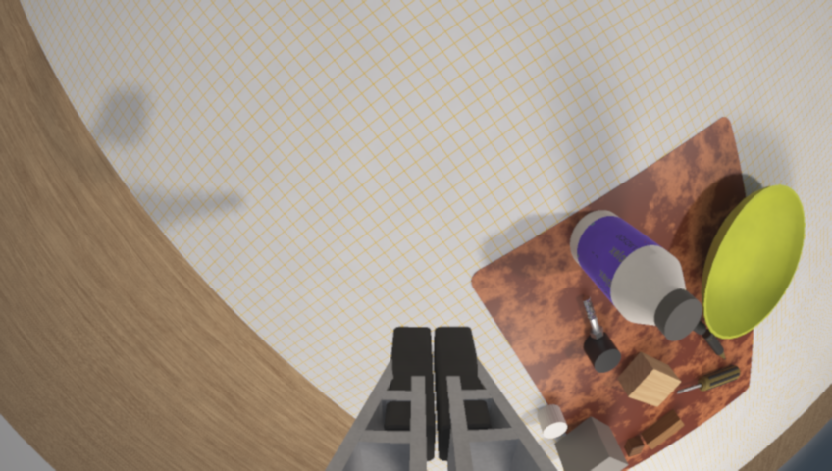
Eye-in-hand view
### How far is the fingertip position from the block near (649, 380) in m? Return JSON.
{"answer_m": 0.354}

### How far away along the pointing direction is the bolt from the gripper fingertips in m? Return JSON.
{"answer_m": 0.183}

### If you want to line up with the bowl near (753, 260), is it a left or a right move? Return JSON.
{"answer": "right"}

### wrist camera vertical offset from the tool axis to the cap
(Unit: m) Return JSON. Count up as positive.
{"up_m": -0.246}

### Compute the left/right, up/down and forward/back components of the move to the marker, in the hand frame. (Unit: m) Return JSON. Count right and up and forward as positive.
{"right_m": 0.356, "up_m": -0.176, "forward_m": 0.184}

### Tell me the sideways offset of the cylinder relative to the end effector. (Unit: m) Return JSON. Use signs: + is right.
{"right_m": 0.170}

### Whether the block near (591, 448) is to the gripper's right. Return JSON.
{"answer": true}

